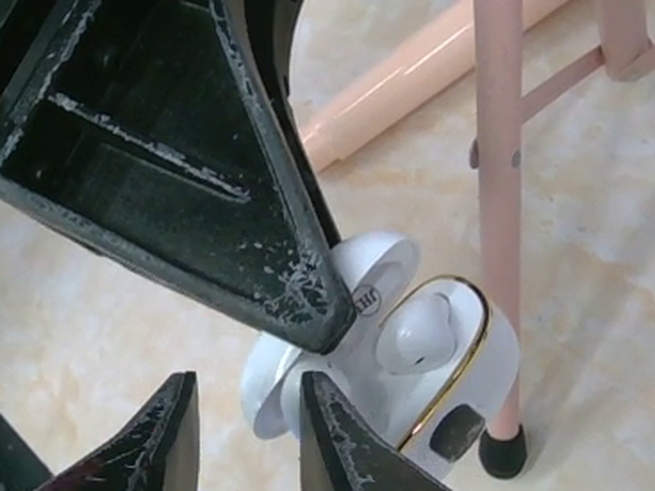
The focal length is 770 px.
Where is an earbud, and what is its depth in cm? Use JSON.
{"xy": [418, 341], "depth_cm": 15.9}
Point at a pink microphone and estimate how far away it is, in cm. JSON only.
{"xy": [429, 61], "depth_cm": 40.1}
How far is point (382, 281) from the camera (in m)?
0.163
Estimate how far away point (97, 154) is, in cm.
17.2
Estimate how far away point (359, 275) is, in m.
0.156
